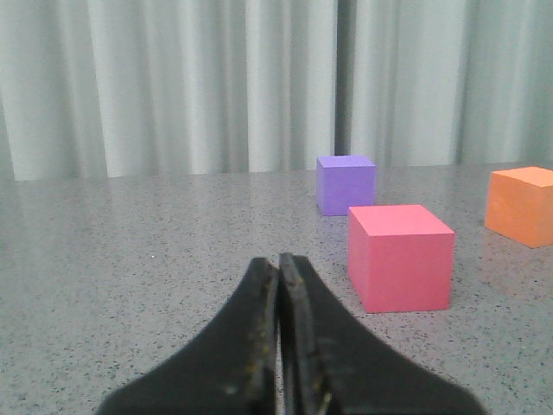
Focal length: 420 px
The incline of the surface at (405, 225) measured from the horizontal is 1°.
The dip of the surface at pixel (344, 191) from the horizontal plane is 90°.
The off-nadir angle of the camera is 71°.
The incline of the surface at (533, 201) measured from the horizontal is 89°.
